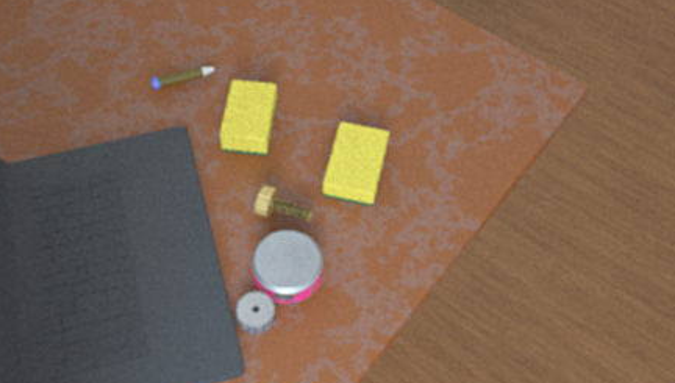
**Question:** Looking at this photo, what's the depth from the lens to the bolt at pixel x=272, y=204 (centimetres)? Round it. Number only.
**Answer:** 111

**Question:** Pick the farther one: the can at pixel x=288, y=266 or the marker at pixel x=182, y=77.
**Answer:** marker

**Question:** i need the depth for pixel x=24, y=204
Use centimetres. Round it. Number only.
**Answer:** 112

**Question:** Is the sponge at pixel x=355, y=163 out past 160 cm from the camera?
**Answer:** No

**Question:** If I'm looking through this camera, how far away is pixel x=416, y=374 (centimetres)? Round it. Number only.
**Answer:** 176

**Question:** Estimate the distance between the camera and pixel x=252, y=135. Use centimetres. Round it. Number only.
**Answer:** 115

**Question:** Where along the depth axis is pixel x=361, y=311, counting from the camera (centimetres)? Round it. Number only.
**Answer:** 107

